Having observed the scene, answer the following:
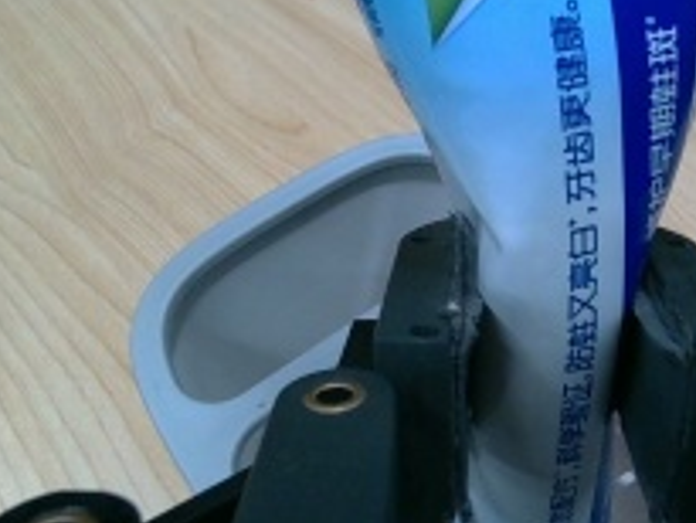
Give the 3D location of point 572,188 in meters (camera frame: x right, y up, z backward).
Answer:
(0.022, 0.007, -0.071)

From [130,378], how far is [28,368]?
0.038 metres

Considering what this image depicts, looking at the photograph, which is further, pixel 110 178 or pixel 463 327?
pixel 110 178

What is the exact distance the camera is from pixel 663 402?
75 mm

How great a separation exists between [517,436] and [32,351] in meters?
0.232

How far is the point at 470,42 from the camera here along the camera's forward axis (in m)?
0.066

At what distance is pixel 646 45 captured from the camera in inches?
2.50

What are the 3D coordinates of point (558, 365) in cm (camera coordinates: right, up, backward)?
(2.4, -1.2, -8.1)

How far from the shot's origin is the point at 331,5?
1.201 feet

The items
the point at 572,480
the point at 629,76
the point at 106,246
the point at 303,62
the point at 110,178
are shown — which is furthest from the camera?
the point at 303,62

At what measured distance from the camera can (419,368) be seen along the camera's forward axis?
0.250ft

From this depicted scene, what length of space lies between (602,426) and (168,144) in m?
0.271

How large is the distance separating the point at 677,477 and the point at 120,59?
34.4cm

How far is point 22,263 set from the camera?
303 millimetres

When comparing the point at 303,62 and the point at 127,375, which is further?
the point at 303,62

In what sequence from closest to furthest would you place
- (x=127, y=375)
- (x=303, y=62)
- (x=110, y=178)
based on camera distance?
(x=127, y=375) < (x=110, y=178) < (x=303, y=62)

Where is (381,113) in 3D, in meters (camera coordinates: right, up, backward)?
(0.015, 0.063, -0.318)

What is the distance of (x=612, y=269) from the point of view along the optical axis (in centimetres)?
7.6

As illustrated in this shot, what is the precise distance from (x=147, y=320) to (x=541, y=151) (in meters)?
0.087

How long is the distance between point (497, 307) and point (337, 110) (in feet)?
0.824

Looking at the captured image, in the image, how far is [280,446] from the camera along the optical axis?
0.220ft

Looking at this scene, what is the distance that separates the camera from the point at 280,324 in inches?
6.20

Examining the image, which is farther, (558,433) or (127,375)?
(127,375)
